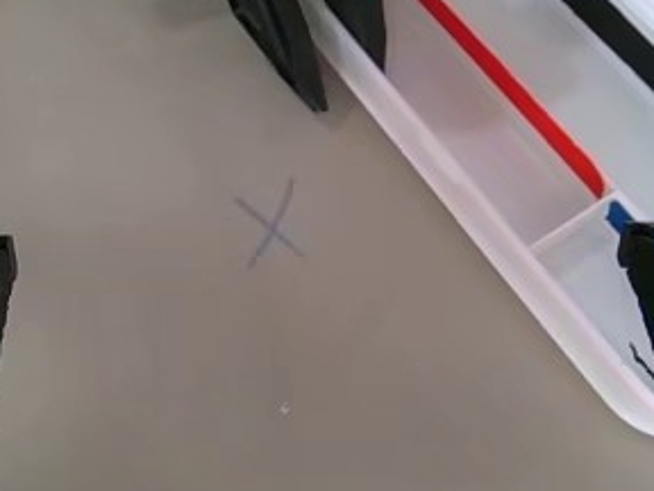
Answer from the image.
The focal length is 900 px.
**How far into the scene is the point at column 309, row 1, counting from the camera?**
295 millimeters.

**From this vantage point, how far off is the point at column 328, row 119?**
292 millimeters.

**The point at column 484, row 246 — depth?**
273 millimeters.

**How far does the point at column 162, row 48 lie from the point of view of this shot?**
296 millimeters.

**In this photo, does the point at column 198, row 303 lie less than 600 millimeters from the point the shot was taken from? (yes/no)**
Yes.

